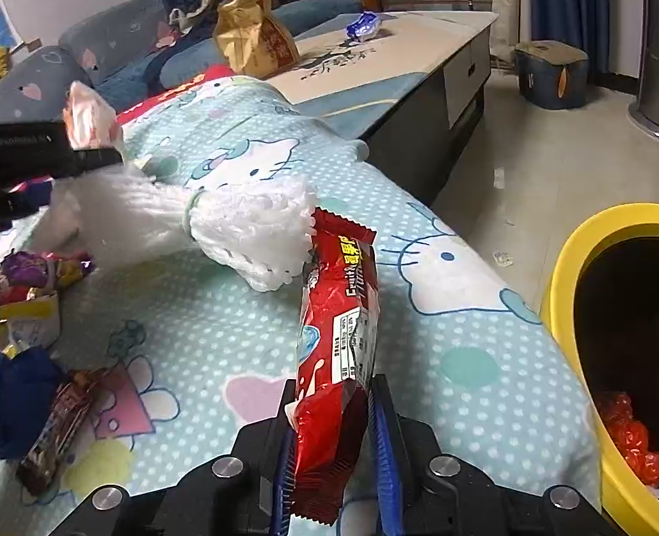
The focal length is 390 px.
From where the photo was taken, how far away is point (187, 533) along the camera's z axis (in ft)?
0.181

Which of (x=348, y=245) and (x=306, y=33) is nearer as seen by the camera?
(x=348, y=245)

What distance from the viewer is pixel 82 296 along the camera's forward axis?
0.776ft

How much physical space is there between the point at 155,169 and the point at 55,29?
10.051 feet

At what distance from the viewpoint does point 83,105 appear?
258 mm

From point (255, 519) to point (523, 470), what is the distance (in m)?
0.098

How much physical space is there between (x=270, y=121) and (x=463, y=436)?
293mm

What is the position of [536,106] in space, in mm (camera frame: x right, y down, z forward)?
(882, -711, 1430)

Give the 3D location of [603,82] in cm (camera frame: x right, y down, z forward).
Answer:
(135.0, -95.6, 145.6)

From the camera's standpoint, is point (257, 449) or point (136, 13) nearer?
point (257, 449)

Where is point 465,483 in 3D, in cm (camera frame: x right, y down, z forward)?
(2.8, 4.4, 6.9)

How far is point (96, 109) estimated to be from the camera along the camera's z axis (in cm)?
25.9

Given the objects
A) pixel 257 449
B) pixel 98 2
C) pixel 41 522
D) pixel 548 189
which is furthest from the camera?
pixel 98 2

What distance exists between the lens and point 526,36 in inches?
58.46

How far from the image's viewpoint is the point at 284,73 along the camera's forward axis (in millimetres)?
972

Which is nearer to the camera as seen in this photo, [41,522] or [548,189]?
[41,522]

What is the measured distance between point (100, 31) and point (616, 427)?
127.18 inches

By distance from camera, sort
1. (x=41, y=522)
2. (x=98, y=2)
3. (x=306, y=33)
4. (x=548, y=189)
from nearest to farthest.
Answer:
(x=41, y=522) → (x=548, y=189) → (x=306, y=33) → (x=98, y=2)

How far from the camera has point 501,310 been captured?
163 millimetres

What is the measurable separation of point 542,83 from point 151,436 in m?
1.755

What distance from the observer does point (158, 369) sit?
0.173 metres

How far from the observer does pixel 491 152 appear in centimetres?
124.3

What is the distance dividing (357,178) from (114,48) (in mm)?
2899
